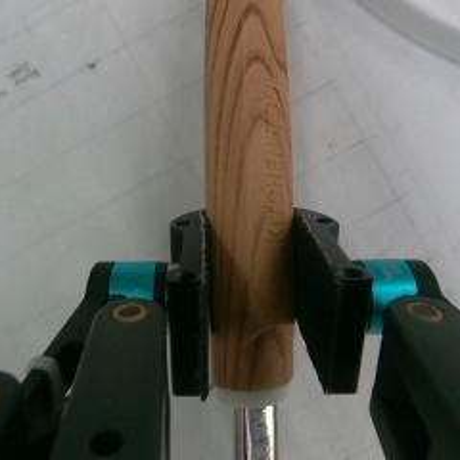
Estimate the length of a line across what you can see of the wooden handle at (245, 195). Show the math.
Physical size ≈ 1.9 cm
Endpoints: (207, 196), (291, 194)
Size in the image = sqrt((291 - 207)^2 + (196 - 194)^2) = 84 px
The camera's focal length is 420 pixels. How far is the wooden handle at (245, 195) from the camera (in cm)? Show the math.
Depth = focal length * physical size / size in the image = 420 * 1.9 / 84 = 9.5 cm
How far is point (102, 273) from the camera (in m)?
0.081
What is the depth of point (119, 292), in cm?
7.9
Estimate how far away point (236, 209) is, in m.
0.092
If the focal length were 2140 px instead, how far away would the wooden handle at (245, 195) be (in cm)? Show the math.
Depth = focal length * physical size / size in the image = 2140 * 1.9 / 84 = 48.4 cm
